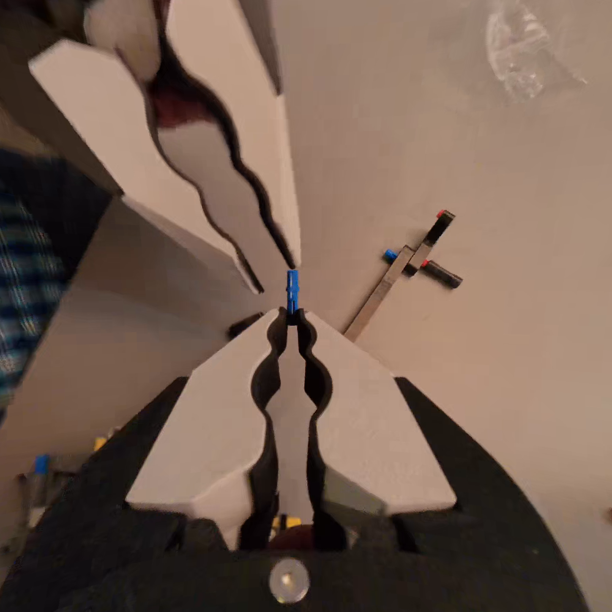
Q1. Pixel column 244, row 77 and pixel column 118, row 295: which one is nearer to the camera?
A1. Pixel column 244, row 77

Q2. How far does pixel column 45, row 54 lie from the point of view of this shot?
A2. 4.3 inches

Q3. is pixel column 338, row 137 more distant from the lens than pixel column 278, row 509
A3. Yes

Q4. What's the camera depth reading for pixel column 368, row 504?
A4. 2.4 inches

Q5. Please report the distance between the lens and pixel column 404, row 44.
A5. 12.2 inches

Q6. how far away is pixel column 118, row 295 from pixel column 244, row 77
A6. 5.7 inches

